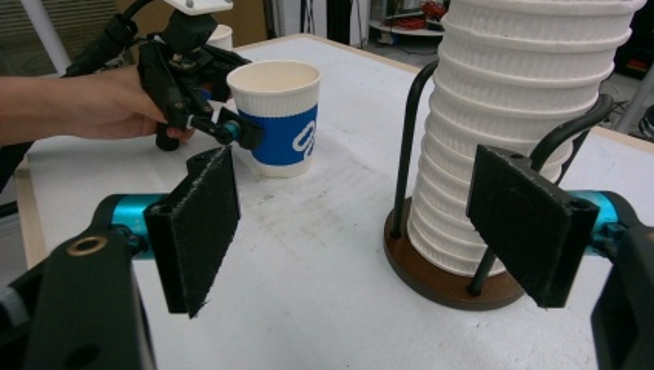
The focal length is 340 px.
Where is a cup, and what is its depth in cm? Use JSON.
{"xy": [284, 153], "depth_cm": 30.0}
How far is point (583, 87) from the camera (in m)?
0.14
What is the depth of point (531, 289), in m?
0.08
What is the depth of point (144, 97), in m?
0.29
